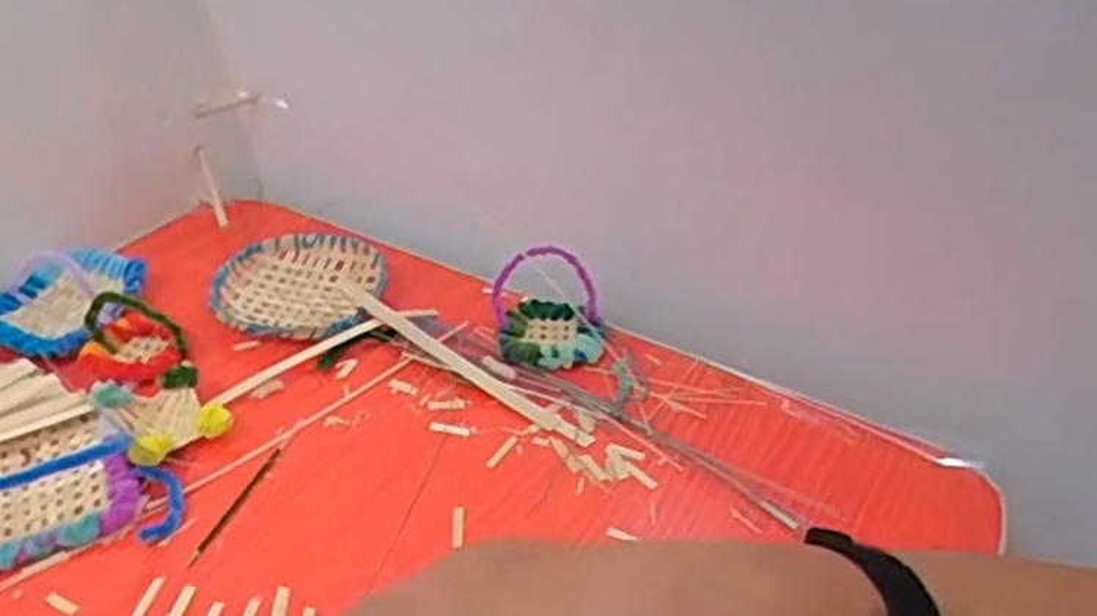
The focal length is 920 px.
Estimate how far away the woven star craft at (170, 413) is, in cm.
49.8
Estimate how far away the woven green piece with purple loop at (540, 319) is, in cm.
56.3
